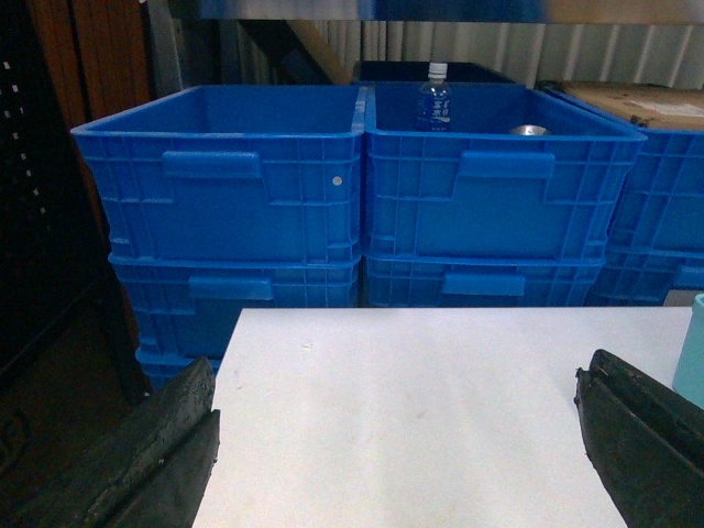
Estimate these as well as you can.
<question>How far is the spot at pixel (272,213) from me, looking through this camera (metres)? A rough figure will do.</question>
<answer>I'd say 0.50 metres.</answer>
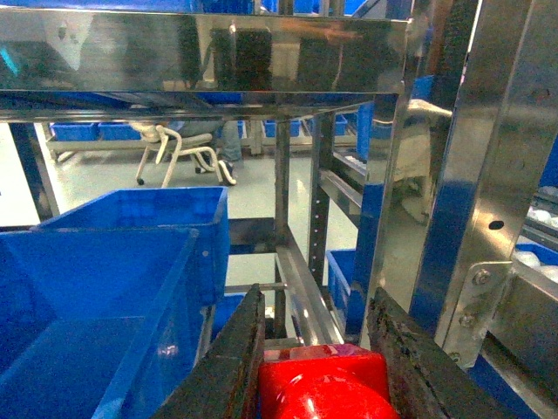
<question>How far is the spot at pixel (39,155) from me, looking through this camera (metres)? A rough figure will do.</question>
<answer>I'd say 0.93 metres.</answer>
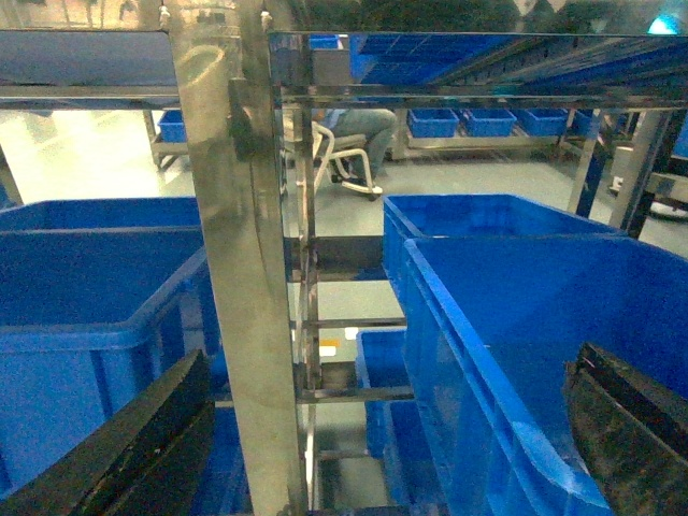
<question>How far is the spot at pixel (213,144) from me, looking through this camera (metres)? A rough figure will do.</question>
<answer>I'd say 0.19 metres.</answer>
